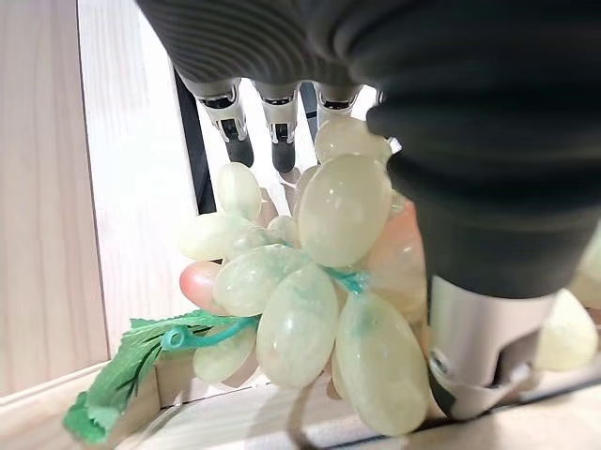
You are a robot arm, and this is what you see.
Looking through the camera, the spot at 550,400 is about 8.5 centimeters away.
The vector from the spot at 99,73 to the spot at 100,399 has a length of 17.9 centimeters.
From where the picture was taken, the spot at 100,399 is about 9.7 centimeters away.
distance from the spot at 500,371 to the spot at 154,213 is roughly 16.4 centimeters
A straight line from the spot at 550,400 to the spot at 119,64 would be 25.6 centimeters long.
